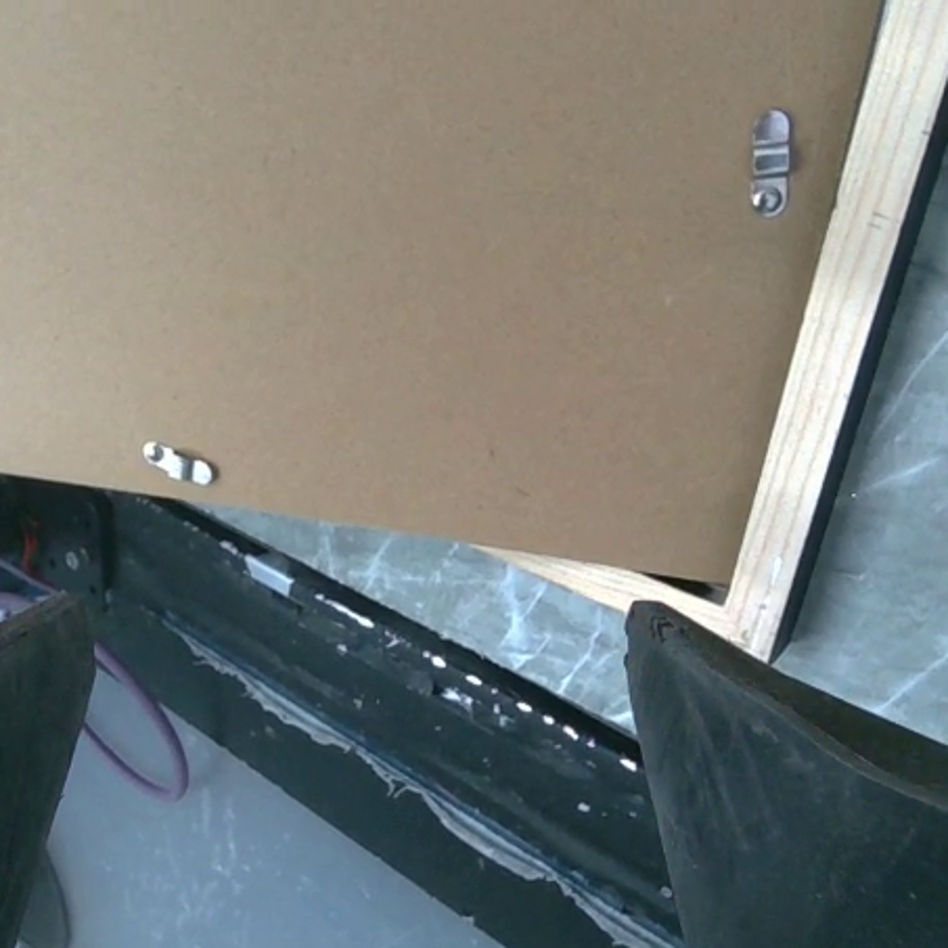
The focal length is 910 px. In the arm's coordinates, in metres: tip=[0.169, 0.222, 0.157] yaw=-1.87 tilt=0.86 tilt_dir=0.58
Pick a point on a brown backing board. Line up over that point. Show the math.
Brown backing board: at (346, 245)
Going straight down, the gripper lands at: (701, 434)
Offset right in the image ≈ -0.085 m
Offset up in the image ≈ 0.046 m
Image right, in the arm's axes = (cos(yaw), sin(yaw)) = (cos(-1.87), sin(-1.87)) = (-0.295, -0.956)
Image up, in the arm's axes = (-sin(yaw), cos(yaw)) = (0.956, -0.295)
Move = offset right × image right + offset up × image up = -0.085 × (-0.295, -0.956) + 0.046 × (0.956, -0.295) = (0.069, 0.068) m
Goal = tip + move = (0.169, 0.222) + (0.069, 0.068) = (0.238, 0.290) m
Length of the move = √(0.069² + 0.068²) = 0.097 m
Lined up before moving (within 0.02 m)? 0.097 ≥ 0.02, so no
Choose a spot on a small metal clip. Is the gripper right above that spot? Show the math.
Small metal clip: at (771, 137)
Going straight down, the gripper lands at: (701, 434)
Offset right in the image ≈ 0.008 m
Offset up in the image ≈ 0.074 m
Image right, in the arm's axes = (cos(yaw), sin(yaw)) = (cos(-1.87), sin(-1.87)) = (-0.295, -0.956)
Image up, in the arm's axes = (-sin(yaw), cos(yaw)) = (0.956, -0.295)
Move = offset right × image right + offset up × image up = 0.008 × (-0.295, -0.956) + 0.074 × (0.956, -0.295) = (0.068, -0.029) m
Goal = tip + move = (0.169, 0.222) + (0.068, -0.029) = (0.237, 0.193) m
Length of the move = √(0.068² + (-0.029)²) = 0.074 m
Lined up (within 0.02 m)? 0.074 ≥ 0.02, so no
